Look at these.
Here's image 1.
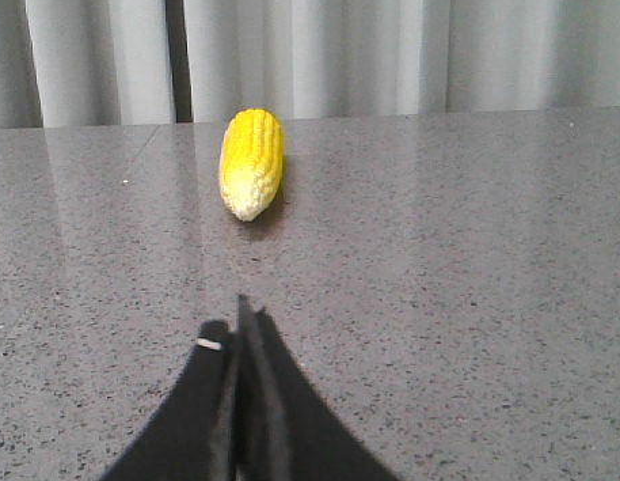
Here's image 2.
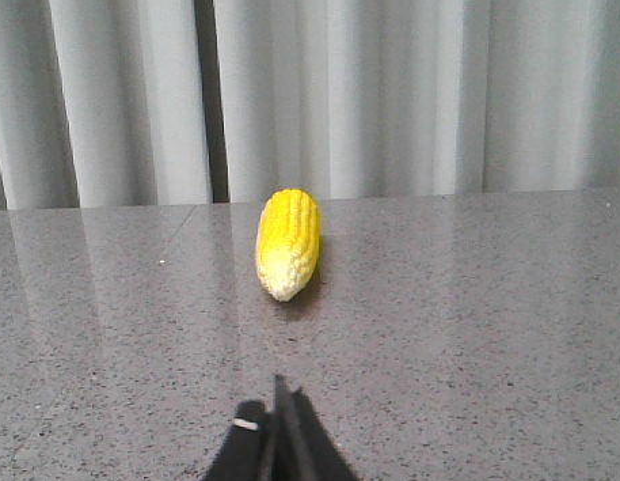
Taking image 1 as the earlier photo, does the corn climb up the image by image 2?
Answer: no
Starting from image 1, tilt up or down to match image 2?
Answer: up
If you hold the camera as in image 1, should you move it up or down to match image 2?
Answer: up
